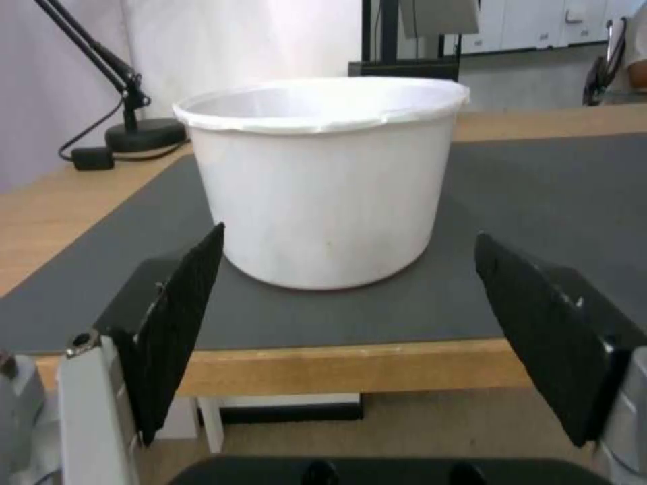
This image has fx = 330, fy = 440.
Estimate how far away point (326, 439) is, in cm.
104.5
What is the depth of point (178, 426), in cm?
106.2
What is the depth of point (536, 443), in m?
1.000
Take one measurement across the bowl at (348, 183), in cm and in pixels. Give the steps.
True size ≈ 17.7 cm
Edges: (202, 183), (442, 183)
Apparent size = 442 - 202 = 240 px
